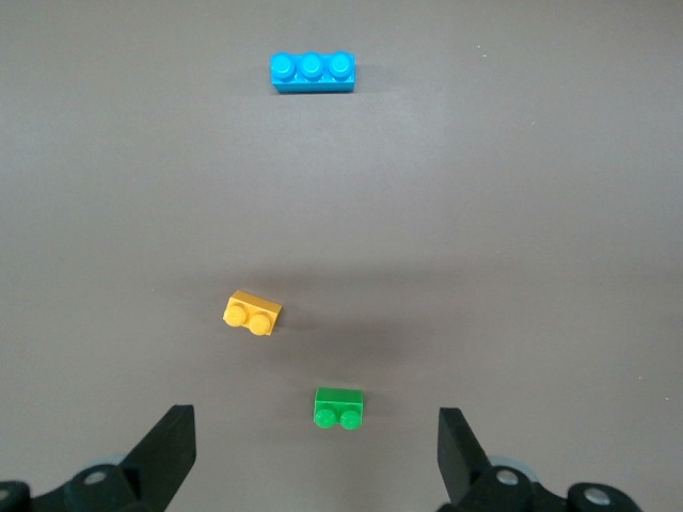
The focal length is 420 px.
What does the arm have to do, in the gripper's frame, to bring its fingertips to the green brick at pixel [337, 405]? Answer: Right: 1 millimetre, then down: 156 millimetres, then forward: 355 millimetres
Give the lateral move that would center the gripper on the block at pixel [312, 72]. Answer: Left: 26 millimetres
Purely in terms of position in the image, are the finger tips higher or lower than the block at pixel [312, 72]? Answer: Lower
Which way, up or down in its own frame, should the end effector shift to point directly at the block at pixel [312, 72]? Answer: Up
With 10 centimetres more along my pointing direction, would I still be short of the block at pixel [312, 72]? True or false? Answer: True
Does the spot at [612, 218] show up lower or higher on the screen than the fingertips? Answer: Higher
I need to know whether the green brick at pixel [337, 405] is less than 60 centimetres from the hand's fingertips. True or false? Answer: True
